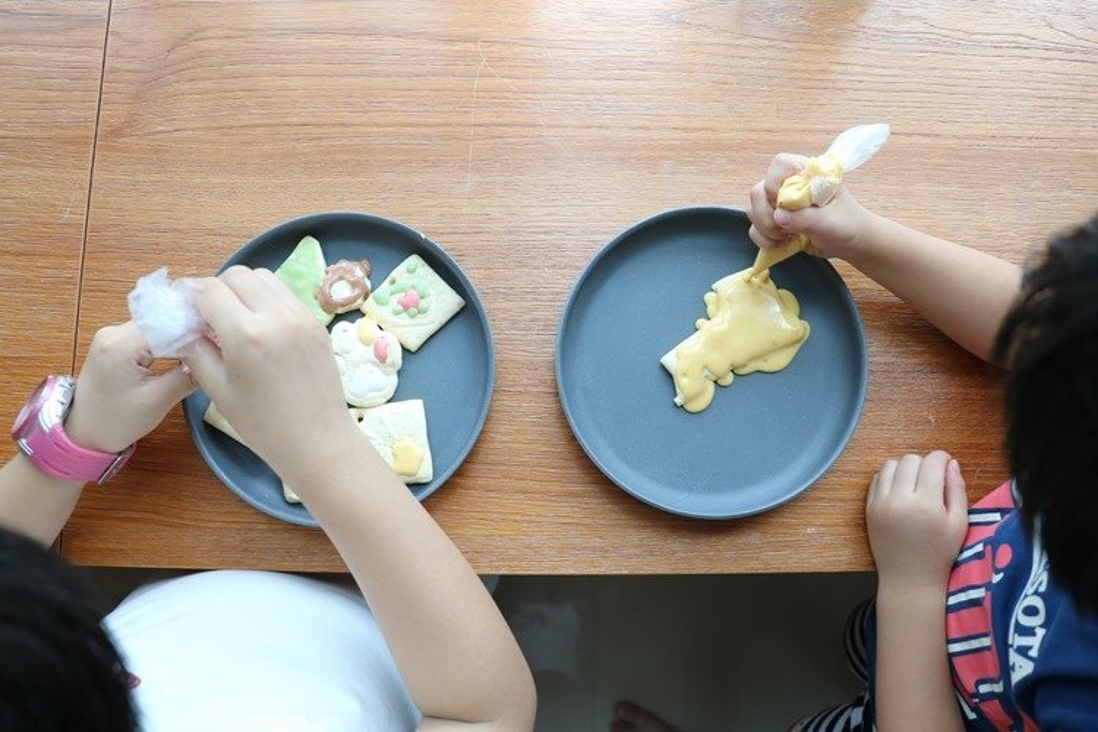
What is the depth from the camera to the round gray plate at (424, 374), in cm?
80.5
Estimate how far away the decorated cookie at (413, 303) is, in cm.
80.6
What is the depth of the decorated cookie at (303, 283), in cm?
80.6
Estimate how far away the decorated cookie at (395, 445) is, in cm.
77.6
